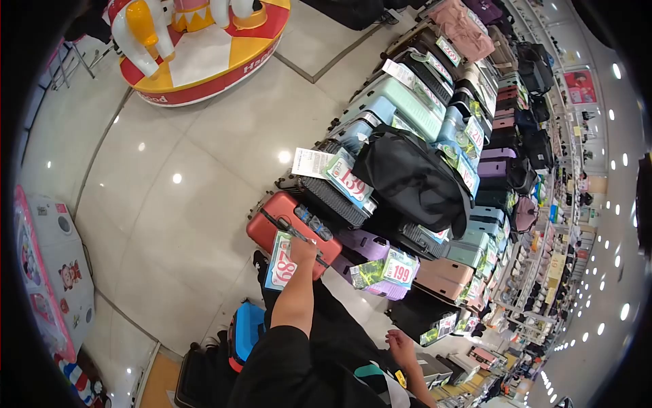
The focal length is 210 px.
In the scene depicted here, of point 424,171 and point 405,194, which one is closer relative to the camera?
point 424,171

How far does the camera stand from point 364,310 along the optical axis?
146.3 cm

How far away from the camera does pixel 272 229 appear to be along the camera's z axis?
2.301 feet

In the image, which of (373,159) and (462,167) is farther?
(462,167)

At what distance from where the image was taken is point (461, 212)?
0.671 metres

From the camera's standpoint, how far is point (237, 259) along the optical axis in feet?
3.696

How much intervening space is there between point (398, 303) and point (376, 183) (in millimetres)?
1126

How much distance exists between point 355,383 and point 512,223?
1.818 meters

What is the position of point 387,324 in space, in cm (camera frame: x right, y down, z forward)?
(42.4, 95.3, 144.3)

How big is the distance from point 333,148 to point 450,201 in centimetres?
48.6

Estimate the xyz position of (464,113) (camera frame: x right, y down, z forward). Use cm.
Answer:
(76.9, -54.6, 97.5)

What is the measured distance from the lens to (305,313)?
15.72 inches

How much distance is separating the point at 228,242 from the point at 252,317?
465mm

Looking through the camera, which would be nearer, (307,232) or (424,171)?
(424,171)

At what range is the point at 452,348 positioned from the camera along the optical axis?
2066 millimetres

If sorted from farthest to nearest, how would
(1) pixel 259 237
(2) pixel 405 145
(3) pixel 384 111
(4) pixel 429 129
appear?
(4) pixel 429 129 > (3) pixel 384 111 > (1) pixel 259 237 > (2) pixel 405 145

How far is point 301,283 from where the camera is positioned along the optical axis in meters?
0.498

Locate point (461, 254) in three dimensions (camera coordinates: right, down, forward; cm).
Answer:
(87.6, 33.6, 121.5)

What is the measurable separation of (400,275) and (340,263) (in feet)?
0.997

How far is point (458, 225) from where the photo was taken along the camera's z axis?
71.2 centimetres

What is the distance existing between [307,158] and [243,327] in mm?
850

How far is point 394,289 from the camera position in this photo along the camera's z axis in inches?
35.62

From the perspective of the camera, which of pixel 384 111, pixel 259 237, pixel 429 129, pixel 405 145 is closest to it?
pixel 405 145
